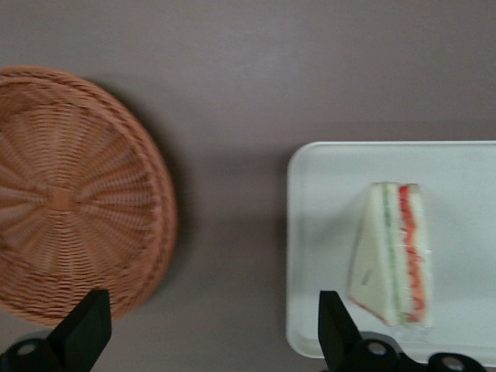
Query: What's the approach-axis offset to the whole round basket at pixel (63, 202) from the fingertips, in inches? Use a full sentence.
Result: The whole round basket at pixel (63, 202) lies ahead of the gripper tips, along the gripper axis, by 10.1 in.
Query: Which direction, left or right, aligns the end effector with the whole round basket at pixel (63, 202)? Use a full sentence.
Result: To center on the whole round basket at pixel (63, 202), the arm must translate left.
